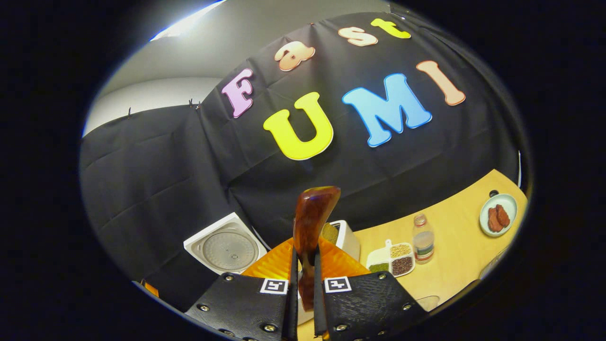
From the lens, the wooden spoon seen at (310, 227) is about 9 cm away.
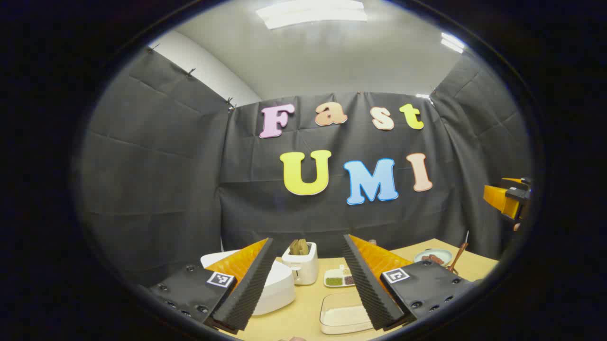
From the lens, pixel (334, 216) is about 92 cm away.
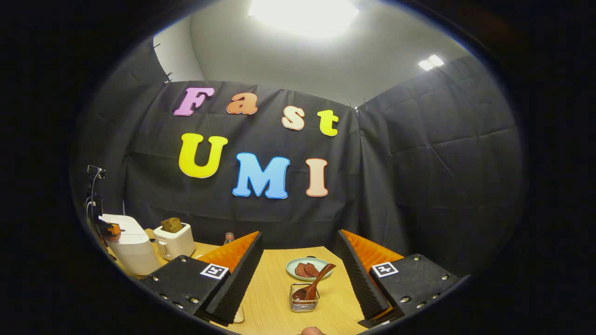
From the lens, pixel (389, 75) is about 166 cm away.
